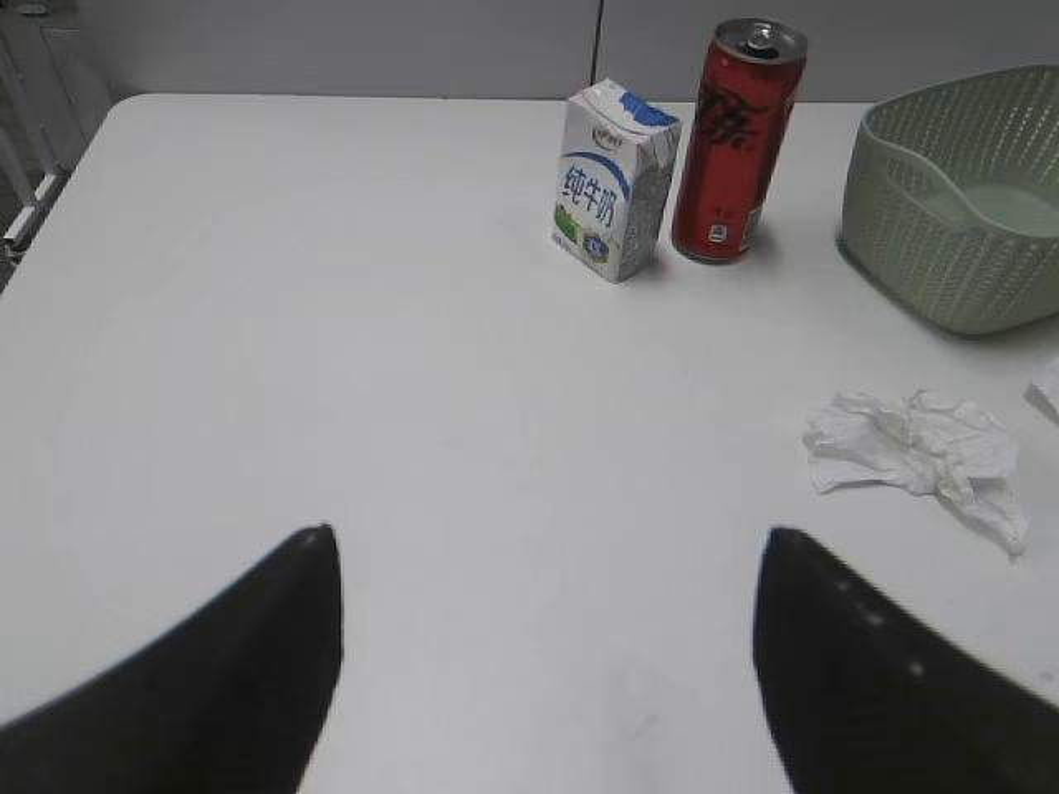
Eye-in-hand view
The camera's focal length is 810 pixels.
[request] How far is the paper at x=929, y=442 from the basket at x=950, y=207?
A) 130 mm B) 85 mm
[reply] A) 130 mm
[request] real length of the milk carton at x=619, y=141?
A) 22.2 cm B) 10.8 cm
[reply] B) 10.8 cm
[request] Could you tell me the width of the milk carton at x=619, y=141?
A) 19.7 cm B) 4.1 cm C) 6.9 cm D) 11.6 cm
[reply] C) 6.9 cm
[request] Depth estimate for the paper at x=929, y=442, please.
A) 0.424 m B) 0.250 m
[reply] A) 0.424 m
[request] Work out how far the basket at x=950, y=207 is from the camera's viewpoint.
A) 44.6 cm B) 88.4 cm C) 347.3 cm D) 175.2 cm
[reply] A) 44.6 cm
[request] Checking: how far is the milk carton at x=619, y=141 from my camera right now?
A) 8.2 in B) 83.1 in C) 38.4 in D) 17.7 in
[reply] D) 17.7 in
